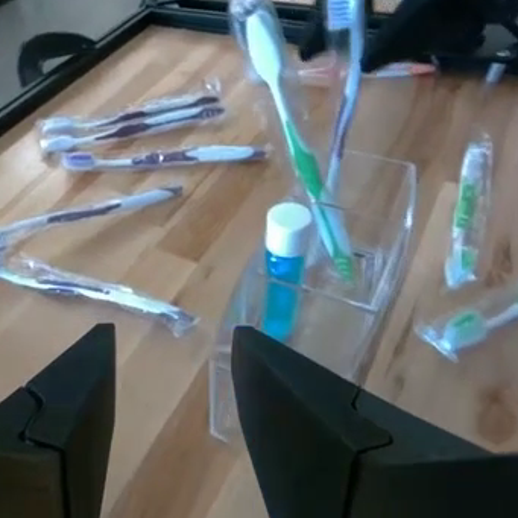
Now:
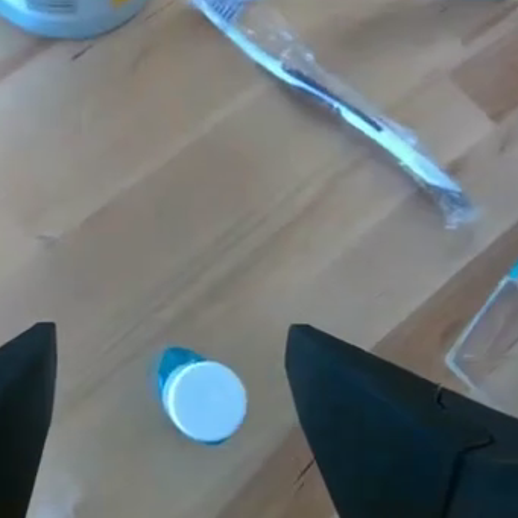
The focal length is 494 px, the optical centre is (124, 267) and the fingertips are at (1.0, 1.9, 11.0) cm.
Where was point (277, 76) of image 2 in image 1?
[35, 287]
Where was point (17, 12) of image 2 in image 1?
out of view
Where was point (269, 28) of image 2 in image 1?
[25, 262]
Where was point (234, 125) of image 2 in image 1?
[12, 327]
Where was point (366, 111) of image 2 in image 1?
[102, 286]
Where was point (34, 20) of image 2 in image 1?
out of view
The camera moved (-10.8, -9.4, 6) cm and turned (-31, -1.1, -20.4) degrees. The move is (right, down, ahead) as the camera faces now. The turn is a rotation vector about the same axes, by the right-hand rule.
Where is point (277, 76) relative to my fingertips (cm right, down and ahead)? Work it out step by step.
In image 1: (35, 287)
Lens distortion: small
Without the rotation = (35, 287) rotated by (31, 1.1, 20.4) degrees = (83, -35)
Disparity in x = 83 - 277 = -194 px
Pixels from centre = 83 - 124 = -41 px
Depth = (focal length * move right - pixels from centre * move ahead) / disparity = (494 * (-10.8) - (-41) * 6) / (-194) = (-5335.2 - (-246)) / (-194) = -5089.2 / (-194) = 26.2 cm
Right of the camera = (x - centre x) * depth / focal length = (277 - 124) * 26.2 / 494 = 8.1 cm
Down from the camera = (y - centre y) * depth / focal length = (76 - 267) * 26.2 / 494 = -10.1 cm
From the fingertips = (right, down, depth) - fingertips = (8.1, -10.1, 26.2) - (1.0, 1.9, 11.0) = (7.1, -12.0, 15.2) cm
Between the fingers? no
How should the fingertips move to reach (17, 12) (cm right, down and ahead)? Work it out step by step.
In image 1: out of view, so can't triangulate
Depth by eye: about 25.3 cm
Right of the camera: about -5.6 cm
Down from the camera: about -13.2 cm
From the fingertips = (right, down, depth) - fingertips = (-5.6, -13.2, 25.3) - (1.0, 1.9, 11.0) = (-6.6, -15.1, 14.3) cm
Between the fingers? no
